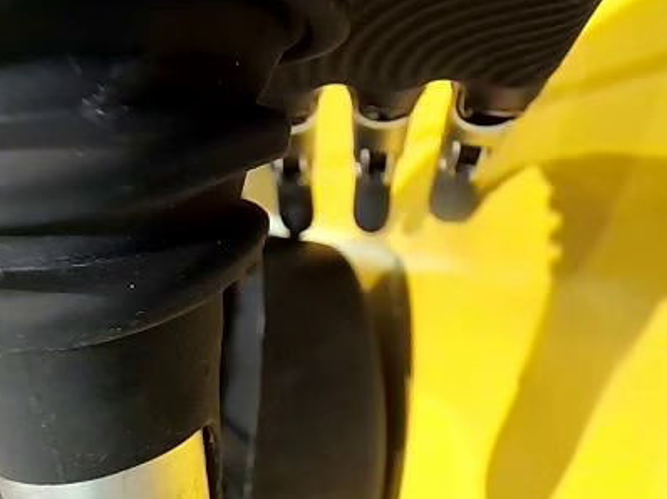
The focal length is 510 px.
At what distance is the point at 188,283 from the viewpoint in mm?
65

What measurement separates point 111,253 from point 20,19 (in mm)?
26

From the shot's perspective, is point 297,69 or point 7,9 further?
point 297,69

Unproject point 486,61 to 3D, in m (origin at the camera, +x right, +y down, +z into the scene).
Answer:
(0.028, -0.035, 0.100)

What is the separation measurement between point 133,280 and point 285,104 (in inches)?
2.76

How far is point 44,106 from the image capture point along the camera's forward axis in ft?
0.16

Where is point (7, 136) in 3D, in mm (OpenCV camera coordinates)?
(-33, -11, 50)

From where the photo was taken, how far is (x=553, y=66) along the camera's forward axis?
105 mm

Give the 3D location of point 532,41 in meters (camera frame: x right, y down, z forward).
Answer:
(0.034, -0.036, 0.094)

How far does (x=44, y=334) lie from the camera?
5.8cm

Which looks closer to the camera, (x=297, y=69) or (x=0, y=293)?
(x=0, y=293)

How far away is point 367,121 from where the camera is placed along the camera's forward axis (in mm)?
151

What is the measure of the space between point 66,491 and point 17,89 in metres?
0.06

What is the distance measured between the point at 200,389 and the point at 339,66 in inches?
2.58

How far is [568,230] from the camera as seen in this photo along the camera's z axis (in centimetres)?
17.0

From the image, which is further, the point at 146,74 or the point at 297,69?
the point at 297,69

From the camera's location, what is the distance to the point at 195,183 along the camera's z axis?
0.06 meters

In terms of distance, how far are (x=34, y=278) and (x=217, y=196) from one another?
2.5 cm

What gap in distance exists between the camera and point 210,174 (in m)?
0.06

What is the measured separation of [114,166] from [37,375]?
3.2cm

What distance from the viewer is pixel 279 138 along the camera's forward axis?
73 millimetres
